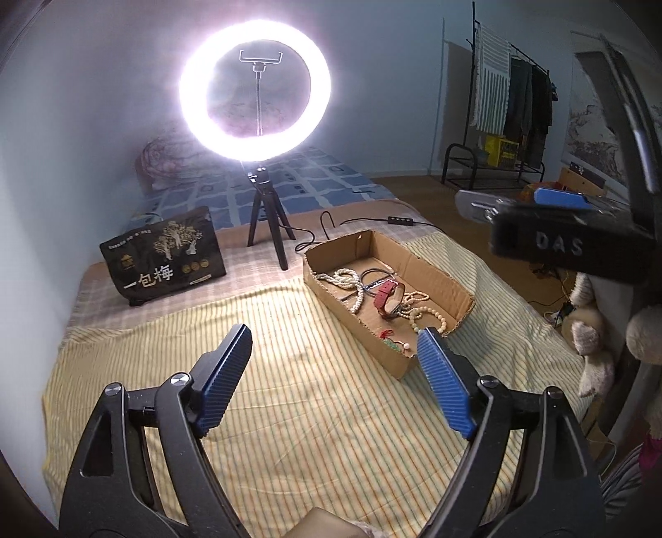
As far as I can tell, the surface at 257,359 is 33.6 cm from the camera.
The surface at 328,212 sits 71.3 cm from the camera.
The camera is separated from the surface at 503,247 by 8.7 cm.
